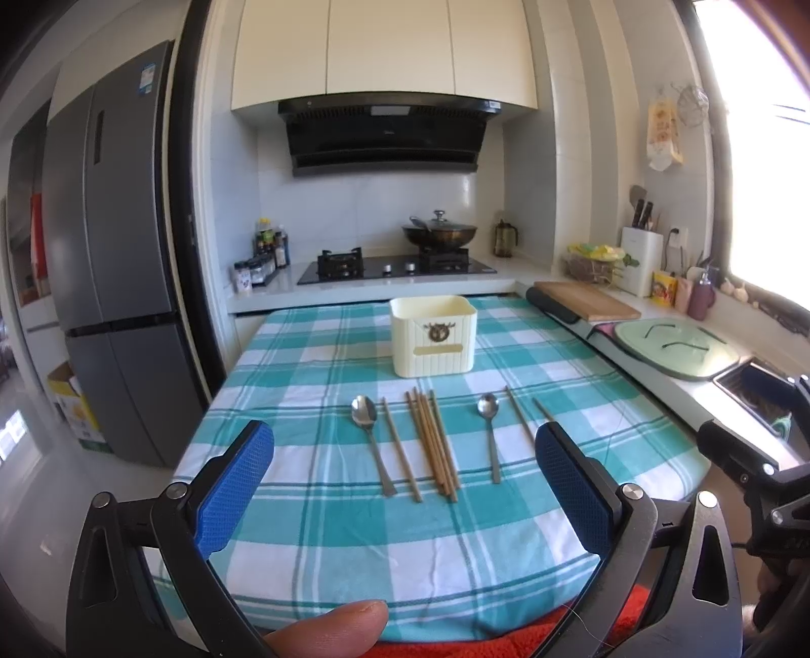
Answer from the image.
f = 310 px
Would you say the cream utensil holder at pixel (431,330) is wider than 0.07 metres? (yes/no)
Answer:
Yes
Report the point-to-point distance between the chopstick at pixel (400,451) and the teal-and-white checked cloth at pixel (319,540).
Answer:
0.178 metres
